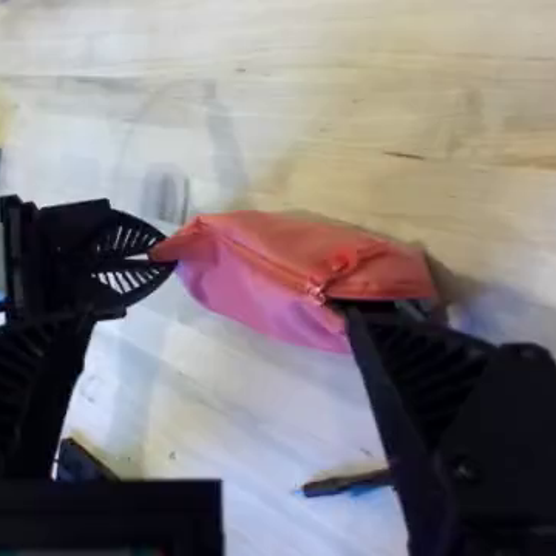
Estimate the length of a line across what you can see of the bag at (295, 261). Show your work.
Physical size ≈ 8.8 cm
Endpoints: (280, 339), (304, 217)
Size in the image = √((304 − 280)² + (339 − 217)²) = 124 px
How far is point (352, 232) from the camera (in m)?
0.376
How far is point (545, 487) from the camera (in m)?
0.103
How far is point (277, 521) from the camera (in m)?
0.468
